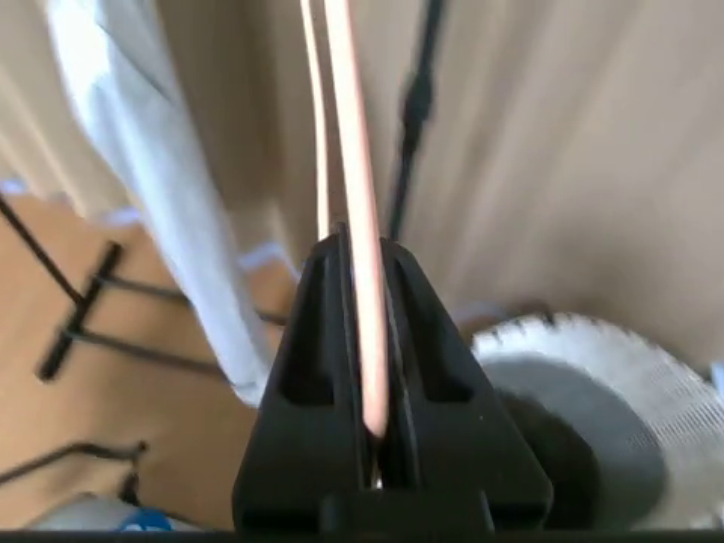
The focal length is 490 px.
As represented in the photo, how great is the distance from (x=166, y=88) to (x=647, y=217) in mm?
816

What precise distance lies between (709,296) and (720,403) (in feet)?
1.105

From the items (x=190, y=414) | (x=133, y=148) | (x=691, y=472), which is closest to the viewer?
(x=133, y=148)

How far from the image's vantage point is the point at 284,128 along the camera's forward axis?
811mm

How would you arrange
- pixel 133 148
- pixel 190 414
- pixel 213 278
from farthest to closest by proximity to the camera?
pixel 190 414 → pixel 213 278 → pixel 133 148

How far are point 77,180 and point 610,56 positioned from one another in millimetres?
1034

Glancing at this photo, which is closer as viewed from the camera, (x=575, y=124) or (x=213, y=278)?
(x=213, y=278)

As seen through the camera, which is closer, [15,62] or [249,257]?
[15,62]

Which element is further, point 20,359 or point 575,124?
point 20,359

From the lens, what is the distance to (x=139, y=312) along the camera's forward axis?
1.137 metres

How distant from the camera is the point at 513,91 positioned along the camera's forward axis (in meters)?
0.743

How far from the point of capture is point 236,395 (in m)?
1.063

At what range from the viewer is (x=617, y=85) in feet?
2.323

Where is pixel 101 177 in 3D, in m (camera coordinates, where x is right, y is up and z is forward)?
(-0.588, 0.213, 1.061)

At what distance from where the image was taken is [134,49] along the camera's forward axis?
336mm

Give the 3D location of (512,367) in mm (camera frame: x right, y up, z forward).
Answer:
(267, -172, 901)

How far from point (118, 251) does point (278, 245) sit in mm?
410

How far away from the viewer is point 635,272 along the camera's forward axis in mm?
999

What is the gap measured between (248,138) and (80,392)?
2.232ft

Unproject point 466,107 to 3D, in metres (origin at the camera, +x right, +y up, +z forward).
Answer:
(0.163, 0.256, 0.783)

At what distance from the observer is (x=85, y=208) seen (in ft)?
3.753

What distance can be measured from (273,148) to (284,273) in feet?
1.500

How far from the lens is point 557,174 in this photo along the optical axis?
861 mm
